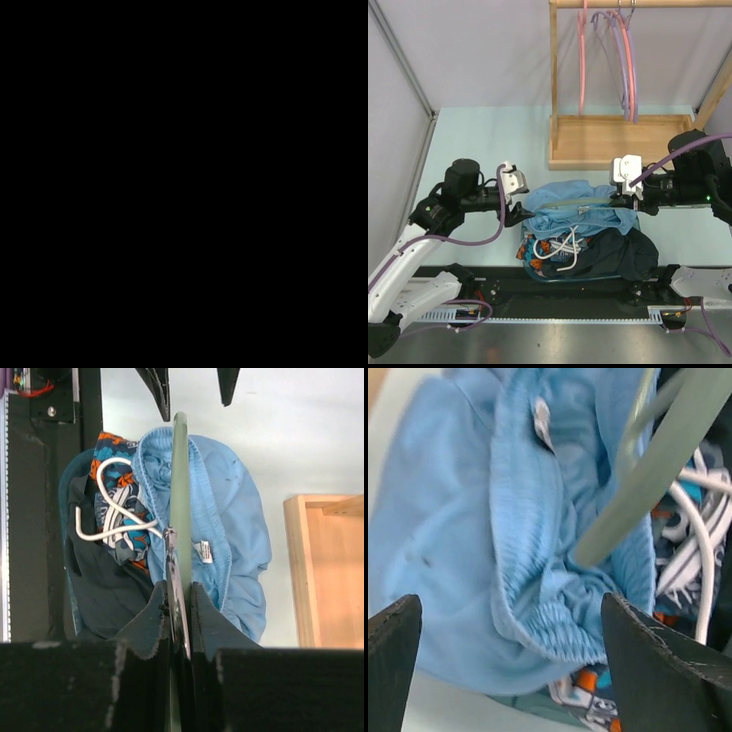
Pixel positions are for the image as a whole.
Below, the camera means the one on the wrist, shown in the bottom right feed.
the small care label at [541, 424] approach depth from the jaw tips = 6.5 inches.
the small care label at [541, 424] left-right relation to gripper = Right.
